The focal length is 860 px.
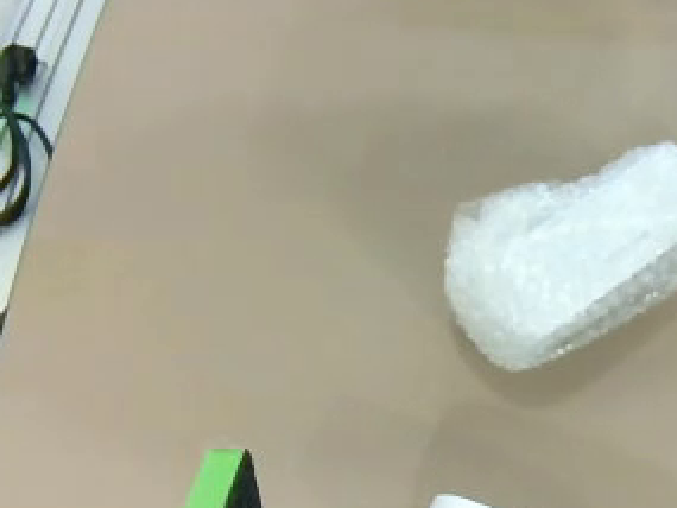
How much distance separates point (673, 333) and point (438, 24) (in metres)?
0.279

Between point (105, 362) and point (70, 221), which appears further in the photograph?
point (70, 221)

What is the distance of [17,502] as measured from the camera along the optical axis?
0.455 metres

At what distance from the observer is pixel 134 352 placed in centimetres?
49.6

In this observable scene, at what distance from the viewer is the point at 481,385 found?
46.6cm

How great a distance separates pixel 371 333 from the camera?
488 millimetres

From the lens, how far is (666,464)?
430 millimetres

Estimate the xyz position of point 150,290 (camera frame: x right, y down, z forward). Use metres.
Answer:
(-0.114, 0.022, 0.516)

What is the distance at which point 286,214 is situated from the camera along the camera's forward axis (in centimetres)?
53.3

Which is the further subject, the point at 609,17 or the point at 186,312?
the point at 609,17

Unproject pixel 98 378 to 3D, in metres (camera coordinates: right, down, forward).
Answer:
(-0.140, 0.072, 0.489)

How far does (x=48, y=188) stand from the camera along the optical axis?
0.562 meters

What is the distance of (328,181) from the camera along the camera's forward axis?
54.2 cm

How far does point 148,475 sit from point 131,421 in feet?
0.110

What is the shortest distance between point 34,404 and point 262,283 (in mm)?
154

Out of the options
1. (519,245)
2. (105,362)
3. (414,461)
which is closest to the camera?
(519,245)

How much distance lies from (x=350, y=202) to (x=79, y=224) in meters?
0.176

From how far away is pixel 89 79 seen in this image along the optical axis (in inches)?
23.93

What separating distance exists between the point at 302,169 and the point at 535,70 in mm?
175

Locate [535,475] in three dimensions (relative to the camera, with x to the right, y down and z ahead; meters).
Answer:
(0.101, 0.117, 0.436)

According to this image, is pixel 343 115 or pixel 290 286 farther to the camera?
pixel 343 115

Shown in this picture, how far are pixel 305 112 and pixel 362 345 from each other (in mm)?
173

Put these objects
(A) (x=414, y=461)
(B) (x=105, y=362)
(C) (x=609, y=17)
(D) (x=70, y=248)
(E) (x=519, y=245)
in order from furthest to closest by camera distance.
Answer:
(C) (x=609, y=17) → (D) (x=70, y=248) → (B) (x=105, y=362) → (A) (x=414, y=461) → (E) (x=519, y=245)
